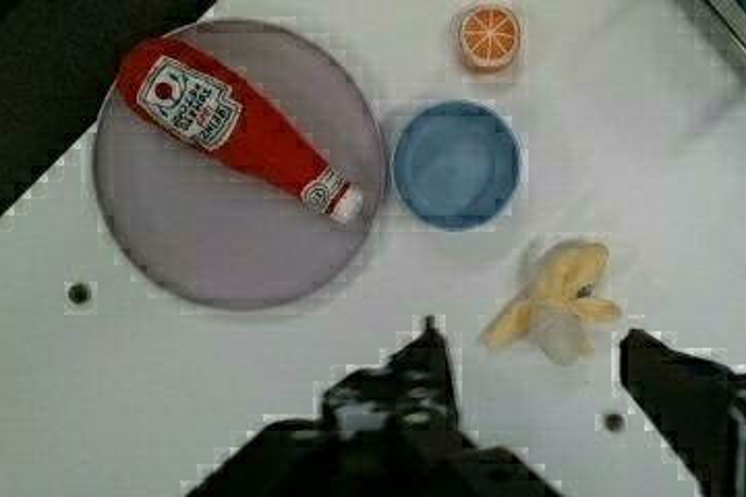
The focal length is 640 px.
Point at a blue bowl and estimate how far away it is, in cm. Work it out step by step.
Pixel: (456, 162)
Edges: (456, 100), (456, 228)
Apparent size = 228 - 100 = 128 px
Real size: about 10.9 cm
Distance from the camera = focal length * real size / apparent size = 640 * 10.9 / 128 = 54.5 cm
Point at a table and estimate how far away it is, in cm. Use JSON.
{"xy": [222, 394], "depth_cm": 56.4}
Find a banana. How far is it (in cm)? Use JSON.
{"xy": [558, 303], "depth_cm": 55.1}
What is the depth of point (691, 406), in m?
0.142
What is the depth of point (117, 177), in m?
0.553
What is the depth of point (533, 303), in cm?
55.2
